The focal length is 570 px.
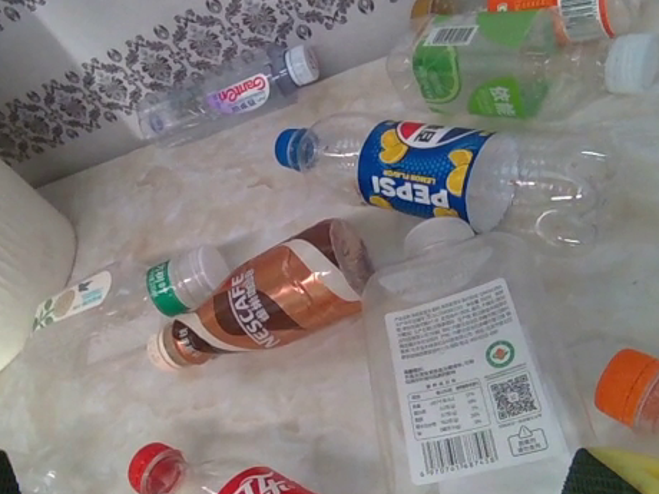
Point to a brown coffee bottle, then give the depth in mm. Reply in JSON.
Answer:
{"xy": [275, 295], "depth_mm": 320}

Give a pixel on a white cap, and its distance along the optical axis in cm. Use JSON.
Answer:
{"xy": [302, 65], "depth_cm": 49.1}

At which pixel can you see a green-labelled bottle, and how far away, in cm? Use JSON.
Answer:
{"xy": [490, 65], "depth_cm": 36.0}

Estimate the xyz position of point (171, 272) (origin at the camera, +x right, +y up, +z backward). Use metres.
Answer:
(-0.111, -0.018, -0.389)

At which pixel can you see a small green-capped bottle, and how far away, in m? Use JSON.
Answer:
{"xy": [182, 279], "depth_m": 0.385}

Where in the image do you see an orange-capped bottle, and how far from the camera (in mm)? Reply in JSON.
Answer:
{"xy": [633, 390], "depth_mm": 230}

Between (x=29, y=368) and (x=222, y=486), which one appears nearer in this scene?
(x=222, y=486)

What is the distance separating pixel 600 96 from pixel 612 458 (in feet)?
1.108

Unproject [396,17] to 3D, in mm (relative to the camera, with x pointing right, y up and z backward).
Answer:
(56, 197, -493)

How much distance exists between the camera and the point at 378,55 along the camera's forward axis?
0.521 m

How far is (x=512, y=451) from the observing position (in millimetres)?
221

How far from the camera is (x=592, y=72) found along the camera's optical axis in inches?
14.58

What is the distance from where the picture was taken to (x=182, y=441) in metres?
0.358

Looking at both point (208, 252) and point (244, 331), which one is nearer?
point (244, 331)

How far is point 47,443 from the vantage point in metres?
0.416

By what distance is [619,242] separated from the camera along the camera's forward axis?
309mm

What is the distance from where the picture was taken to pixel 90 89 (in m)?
0.574

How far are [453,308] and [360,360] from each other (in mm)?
87

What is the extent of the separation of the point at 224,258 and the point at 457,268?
220mm

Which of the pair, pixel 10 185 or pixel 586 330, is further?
pixel 10 185

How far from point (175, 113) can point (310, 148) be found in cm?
22.0

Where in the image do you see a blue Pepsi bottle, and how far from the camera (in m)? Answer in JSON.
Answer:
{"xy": [426, 179], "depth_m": 0.323}

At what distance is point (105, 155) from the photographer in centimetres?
64.8
